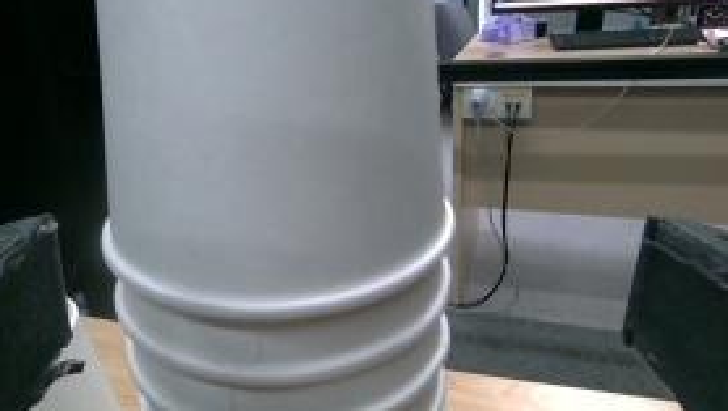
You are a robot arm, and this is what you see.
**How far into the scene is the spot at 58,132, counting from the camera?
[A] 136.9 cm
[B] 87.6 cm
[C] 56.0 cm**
A

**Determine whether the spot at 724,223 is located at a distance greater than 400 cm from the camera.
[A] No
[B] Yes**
A

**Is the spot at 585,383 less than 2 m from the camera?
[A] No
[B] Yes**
B

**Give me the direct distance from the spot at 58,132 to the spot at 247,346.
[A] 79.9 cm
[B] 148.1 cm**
B

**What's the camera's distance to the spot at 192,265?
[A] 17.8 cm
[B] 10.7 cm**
B

